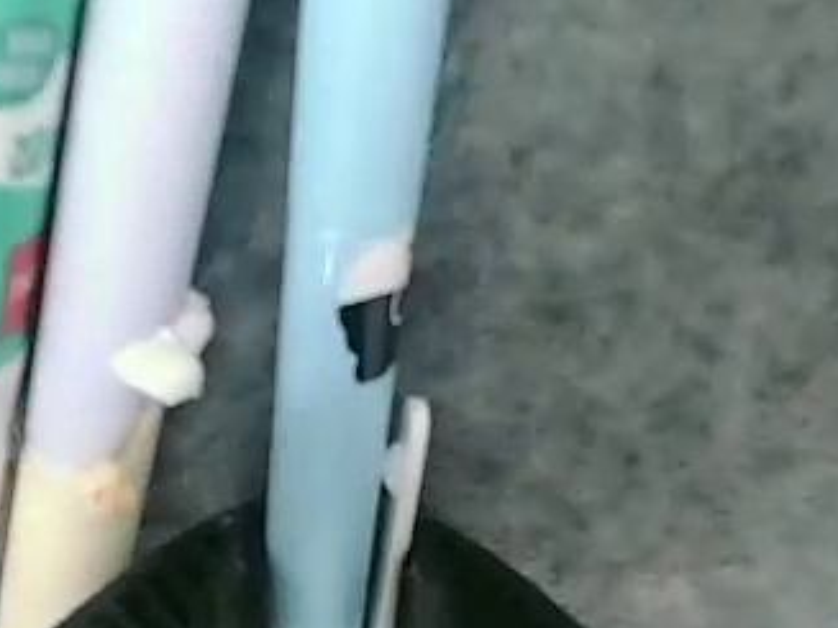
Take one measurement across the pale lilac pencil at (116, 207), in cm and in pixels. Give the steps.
Actual size ≈ 1.3 cm
Edges: (60, 199), (204, 222)
Apparent size = √((204 − 60)² + (222 − 199)²) = 146 px
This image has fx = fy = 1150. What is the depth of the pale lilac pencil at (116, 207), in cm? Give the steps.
Depth = focal length × actual size / apparent size = 1150 × 1.3 / 146 = 10.2 cm
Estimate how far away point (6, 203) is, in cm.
9.7
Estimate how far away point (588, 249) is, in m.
0.112
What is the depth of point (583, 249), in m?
0.112
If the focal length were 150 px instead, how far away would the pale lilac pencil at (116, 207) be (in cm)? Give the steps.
Depth = focal length × actual size / apparent size = 150 × 1.3 / 146 = 1.3 cm
